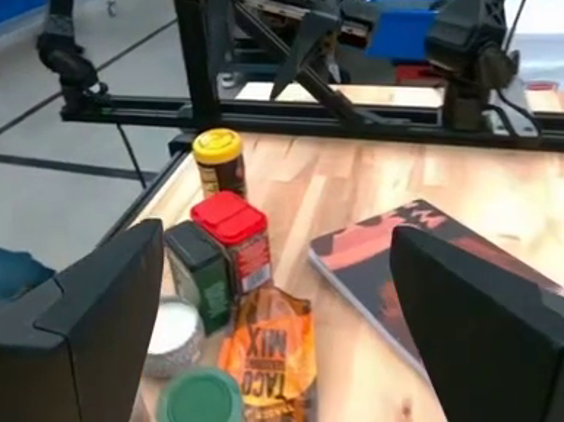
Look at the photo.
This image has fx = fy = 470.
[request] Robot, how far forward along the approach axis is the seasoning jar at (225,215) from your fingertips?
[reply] around 26.9 cm
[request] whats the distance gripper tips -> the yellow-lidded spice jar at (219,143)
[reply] around 35.5 cm
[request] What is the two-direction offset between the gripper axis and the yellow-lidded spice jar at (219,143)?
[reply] left: 2.7 cm, down: 9.1 cm
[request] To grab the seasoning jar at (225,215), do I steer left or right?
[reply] left
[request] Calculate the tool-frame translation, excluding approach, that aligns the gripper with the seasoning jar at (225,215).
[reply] left: 2.0 cm, down: 13.1 cm
